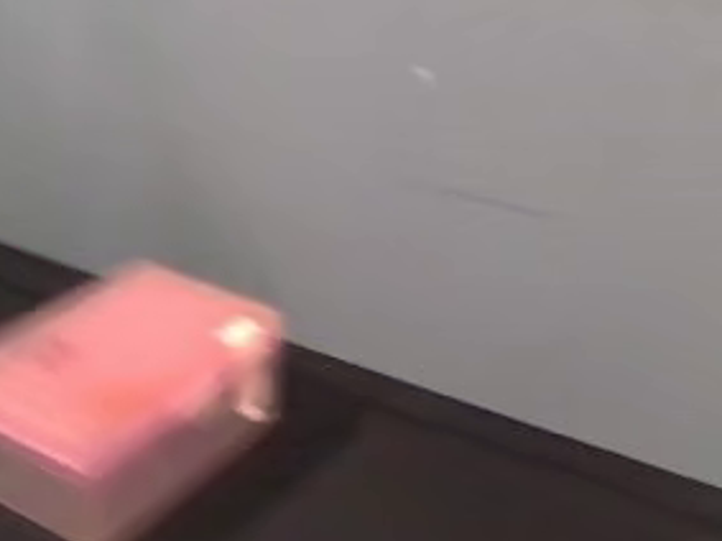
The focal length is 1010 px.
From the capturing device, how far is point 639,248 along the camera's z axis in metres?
0.706

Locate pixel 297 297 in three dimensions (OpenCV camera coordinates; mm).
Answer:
(-54, 23, 898)

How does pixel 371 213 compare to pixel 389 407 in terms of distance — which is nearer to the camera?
pixel 389 407

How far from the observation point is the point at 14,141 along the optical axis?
1001 millimetres

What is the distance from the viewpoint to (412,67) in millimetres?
743

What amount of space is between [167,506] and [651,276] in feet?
1.378

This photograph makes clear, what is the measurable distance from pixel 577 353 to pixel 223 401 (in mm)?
410

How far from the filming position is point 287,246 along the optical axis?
0.880m

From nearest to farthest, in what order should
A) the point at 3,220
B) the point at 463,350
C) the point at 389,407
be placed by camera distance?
the point at 389,407
the point at 463,350
the point at 3,220

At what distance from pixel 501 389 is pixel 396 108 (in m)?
0.246

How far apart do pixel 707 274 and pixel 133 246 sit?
21.36 inches

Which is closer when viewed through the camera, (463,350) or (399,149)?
(399,149)

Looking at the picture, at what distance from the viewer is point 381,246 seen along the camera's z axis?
32.55 inches

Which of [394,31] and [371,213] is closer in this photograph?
[394,31]

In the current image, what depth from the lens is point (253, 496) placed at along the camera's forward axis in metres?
0.423

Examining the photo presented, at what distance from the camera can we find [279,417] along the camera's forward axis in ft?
1.546

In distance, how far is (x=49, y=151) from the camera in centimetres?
98.2

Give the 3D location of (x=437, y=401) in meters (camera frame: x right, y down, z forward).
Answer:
(0.037, 0.063, 0.481)

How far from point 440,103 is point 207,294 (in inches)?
13.26

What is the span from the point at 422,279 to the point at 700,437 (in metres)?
0.250

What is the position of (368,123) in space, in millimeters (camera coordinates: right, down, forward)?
(7, -114, 782)

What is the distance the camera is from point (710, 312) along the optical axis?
698 mm

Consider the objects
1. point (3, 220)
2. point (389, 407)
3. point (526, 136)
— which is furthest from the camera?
point (3, 220)
